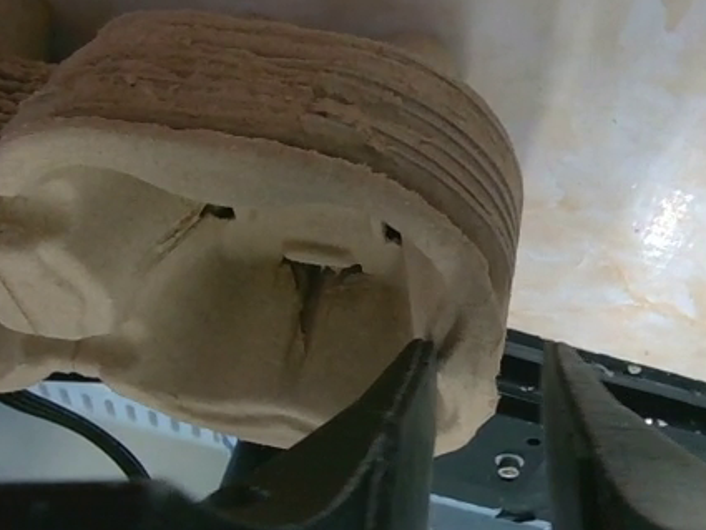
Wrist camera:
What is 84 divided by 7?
12
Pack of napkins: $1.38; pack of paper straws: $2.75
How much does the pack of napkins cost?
$1.38
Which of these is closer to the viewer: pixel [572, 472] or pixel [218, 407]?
Pixel [572, 472]
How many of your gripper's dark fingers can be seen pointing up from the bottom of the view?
Two
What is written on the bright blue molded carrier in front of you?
The carrier is brown, not blue.
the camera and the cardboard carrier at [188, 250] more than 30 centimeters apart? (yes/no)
No
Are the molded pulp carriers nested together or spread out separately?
Nested together in a stack
